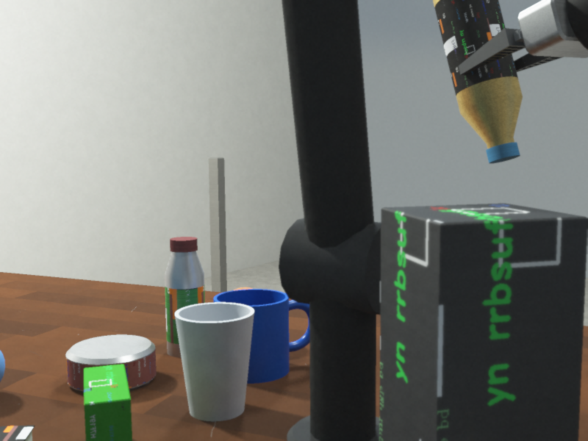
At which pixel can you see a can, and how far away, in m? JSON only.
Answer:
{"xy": [112, 353], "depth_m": 0.641}

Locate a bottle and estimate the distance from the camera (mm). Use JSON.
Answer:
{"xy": [181, 285], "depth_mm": 728}

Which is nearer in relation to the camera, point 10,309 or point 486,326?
point 486,326

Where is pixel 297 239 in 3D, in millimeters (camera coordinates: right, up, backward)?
(2, -12, -445)

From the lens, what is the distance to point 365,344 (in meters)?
0.44

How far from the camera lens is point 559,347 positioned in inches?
11.84

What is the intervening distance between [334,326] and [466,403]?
153mm

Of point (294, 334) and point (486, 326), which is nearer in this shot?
point (486, 326)

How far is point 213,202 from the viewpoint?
114.99 inches

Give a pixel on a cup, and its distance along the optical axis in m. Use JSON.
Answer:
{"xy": [215, 357], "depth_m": 0.557}

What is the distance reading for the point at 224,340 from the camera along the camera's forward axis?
55.6cm

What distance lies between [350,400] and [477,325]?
17.5 centimetres

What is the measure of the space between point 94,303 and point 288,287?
611 millimetres

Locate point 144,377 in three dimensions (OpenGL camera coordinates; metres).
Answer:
(-0.143, -0.150, -0.647)

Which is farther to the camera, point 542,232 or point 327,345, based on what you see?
point 327,345

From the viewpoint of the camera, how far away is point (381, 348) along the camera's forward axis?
35.2 cm

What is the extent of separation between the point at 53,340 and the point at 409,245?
0.61 metres

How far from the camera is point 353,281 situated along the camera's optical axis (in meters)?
0.42

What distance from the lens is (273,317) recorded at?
658 mm

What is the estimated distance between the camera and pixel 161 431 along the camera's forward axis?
0.55m
